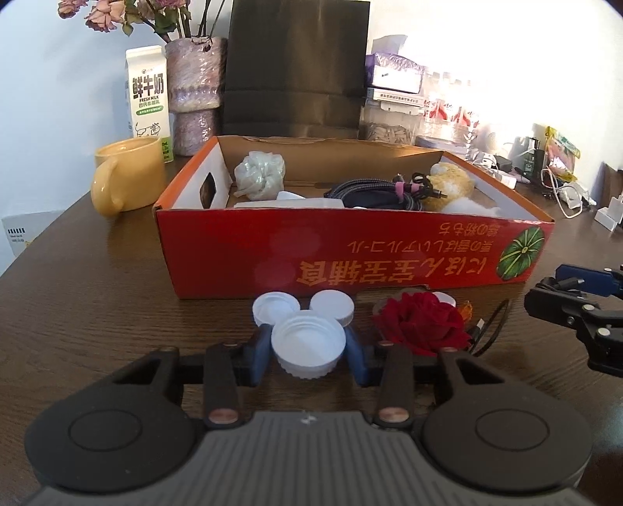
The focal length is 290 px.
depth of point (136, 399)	5.8 cm.
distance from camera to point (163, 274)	21.5 cm.
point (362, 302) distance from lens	20.4 cm.
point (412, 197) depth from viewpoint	26.1 cm.
